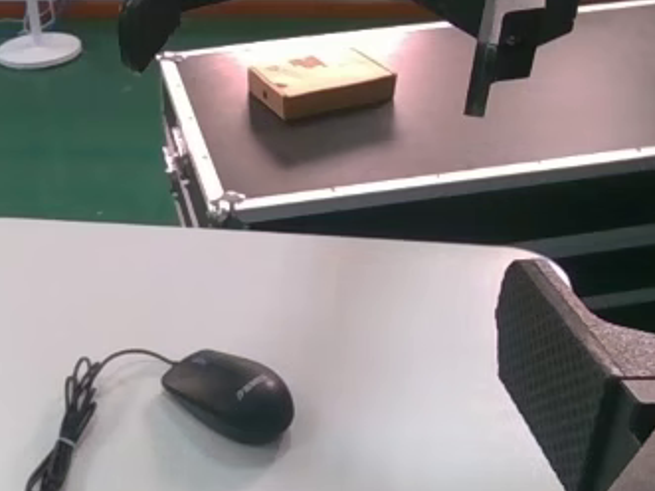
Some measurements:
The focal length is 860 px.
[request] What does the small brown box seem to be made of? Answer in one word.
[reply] Cardboard
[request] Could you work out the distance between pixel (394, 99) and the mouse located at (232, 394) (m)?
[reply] 1.24m
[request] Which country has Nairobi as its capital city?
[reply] Nairobi is the capital city of Kenya.
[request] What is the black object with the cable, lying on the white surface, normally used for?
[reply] It is used to move the pointer and click on things on a computer screen.
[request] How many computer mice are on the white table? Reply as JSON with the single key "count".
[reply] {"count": 1}
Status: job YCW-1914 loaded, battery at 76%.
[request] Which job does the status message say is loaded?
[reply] Job YCW-1914
